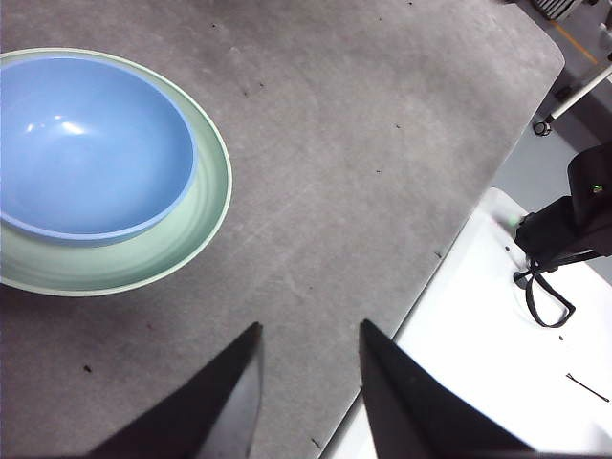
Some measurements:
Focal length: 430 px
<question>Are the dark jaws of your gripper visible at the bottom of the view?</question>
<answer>Yes, two dark jaw tips show at the bottom edge.</answer>
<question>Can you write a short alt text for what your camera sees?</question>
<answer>A blue bowl sits on a pale green plate on a grey surface, with a gripper in the foreground.</answer>
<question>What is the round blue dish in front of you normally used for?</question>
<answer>Holding or serving food.</answer>
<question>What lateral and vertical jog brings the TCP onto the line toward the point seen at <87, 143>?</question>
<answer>You'd go 15.7cm left and 2.1cm up.</answer>
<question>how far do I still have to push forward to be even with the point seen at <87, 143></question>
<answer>Something like 20.0cm.</answer>
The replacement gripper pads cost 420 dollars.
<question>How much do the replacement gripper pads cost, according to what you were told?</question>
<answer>420 dollars.</answer>
